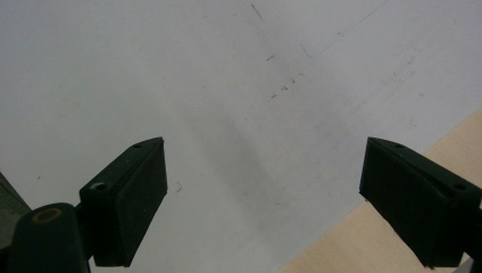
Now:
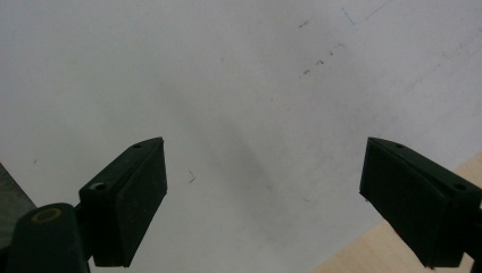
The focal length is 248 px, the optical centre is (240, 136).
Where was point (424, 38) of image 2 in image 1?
[366, 68]
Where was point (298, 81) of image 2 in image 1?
[267, 104]
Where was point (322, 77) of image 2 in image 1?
[287, 101]
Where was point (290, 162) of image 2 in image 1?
[263, 171]
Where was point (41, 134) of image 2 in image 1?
[45, 153]
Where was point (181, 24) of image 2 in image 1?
[169, 58]
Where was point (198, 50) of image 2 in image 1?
[183, 79]
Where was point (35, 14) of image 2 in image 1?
[44, 50]
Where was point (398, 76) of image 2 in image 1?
[348, 99]
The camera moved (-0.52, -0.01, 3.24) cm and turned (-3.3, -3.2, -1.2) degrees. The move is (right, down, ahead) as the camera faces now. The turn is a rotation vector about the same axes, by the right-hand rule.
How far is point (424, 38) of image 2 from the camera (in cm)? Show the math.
Match in image 1: (366, 68)
Lens distortion: small
Without the rotation = (366, 68) rotated by (3.3, 3.2, 1.2) degrees = (388, 53)
Disparity in x = 388 - 424 = -36 px
Pixels from centre = 388 - 240 = 148 px
Depth = (focal length · move right - pixels from centre · move ahead) / disparity = (248 · (-0.52) - 148 · 3.24) / (-36) = (-128.96 - 479.52) / (-36) = -608.48 / (-36) = 16.9 cm
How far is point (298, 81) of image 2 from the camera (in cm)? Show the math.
Match in image 1: (267, 104)
Lens distortion: small
Without the rotation = (267, 104) rotated by (3.3, 3.2, 1.2) degrees = (282, 90)
Disparity in x = 282 - 298 = -16 px
Pixels from centre = 282 - 240 = 42 px
Depth = (focal length · move right - pixels from centre · move ahead) / disparity = (248 · (-0.52) - 42 · 3.24) / (-16) = (-128.96 - 136.08) / (-16) = -265.04 / (-16) = 16.6 cm
